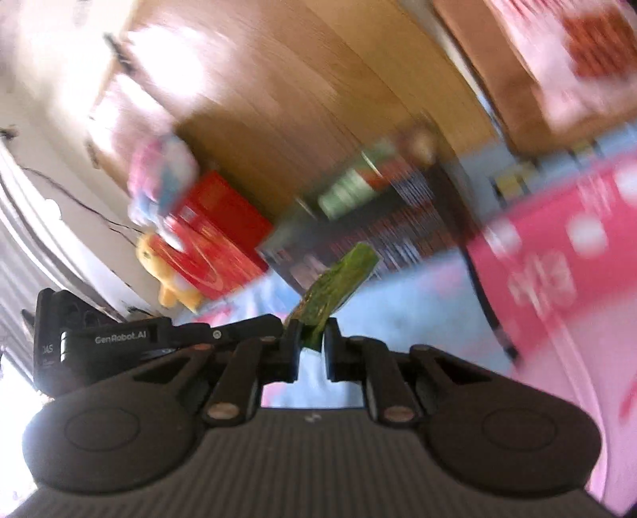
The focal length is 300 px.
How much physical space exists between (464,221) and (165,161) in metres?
0.444

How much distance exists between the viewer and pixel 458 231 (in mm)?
222

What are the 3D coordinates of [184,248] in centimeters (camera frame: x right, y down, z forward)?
(-23.7, -1.8, 51.3)

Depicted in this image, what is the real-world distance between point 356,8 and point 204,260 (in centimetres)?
48.6

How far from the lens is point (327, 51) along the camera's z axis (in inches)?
12.68

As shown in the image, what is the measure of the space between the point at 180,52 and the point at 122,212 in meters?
0.527

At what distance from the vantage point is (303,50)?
1.075 feet

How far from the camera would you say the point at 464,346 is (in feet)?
0.524

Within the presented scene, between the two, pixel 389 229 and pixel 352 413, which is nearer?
pixel 352 413

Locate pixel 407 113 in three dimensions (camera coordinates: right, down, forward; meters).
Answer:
(0.132, -0.201, 0.364)

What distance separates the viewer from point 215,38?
338mm

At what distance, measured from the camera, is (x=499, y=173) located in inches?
9.52

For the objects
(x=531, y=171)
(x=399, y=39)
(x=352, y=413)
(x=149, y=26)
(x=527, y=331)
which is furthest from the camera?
(x=149, y=26)

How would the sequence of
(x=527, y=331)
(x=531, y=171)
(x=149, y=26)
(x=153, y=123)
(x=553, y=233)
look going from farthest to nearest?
(x=153, y=123), (x=149, y=26), (x=531, y=171), (x=553, y=233), (x=527, y=331)

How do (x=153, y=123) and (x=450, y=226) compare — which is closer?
(x=450, y=226)

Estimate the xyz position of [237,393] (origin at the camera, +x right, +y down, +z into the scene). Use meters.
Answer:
(-0.018, 0.032, 0.063)

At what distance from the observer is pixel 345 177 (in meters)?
0.328

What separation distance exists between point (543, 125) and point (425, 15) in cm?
19.2

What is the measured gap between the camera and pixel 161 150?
430 mm

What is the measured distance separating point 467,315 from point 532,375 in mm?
65

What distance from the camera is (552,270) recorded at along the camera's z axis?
0.460ft

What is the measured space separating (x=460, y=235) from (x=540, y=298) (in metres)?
0.098

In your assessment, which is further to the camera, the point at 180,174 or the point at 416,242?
the point at 180,174
